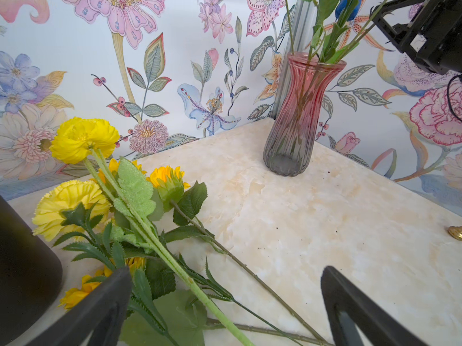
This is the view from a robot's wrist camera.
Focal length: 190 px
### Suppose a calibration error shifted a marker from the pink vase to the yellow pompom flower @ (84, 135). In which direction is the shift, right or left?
Left.

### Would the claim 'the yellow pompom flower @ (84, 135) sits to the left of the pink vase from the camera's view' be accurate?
Yes.

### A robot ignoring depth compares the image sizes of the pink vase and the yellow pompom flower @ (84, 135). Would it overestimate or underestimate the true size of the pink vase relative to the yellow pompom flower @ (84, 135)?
Underestimate.

